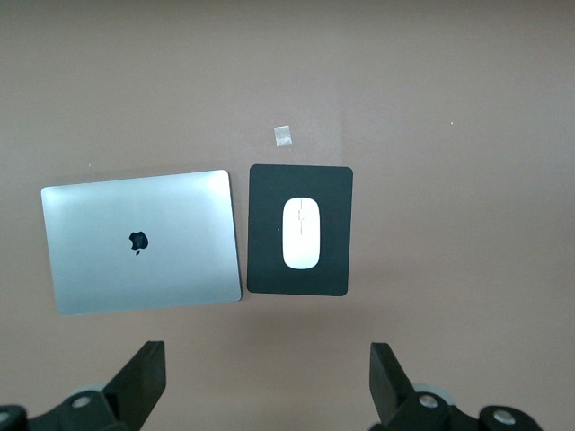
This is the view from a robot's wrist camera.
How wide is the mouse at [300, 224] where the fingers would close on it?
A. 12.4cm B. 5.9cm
B.
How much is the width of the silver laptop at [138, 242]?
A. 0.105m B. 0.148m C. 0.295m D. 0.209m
D.
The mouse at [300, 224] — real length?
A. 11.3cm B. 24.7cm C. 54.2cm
A.
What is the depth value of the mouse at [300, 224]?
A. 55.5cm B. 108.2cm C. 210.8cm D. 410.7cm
A.
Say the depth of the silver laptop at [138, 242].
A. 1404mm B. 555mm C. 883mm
B.
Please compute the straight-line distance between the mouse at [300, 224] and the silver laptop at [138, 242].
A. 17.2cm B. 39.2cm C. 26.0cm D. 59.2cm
C.
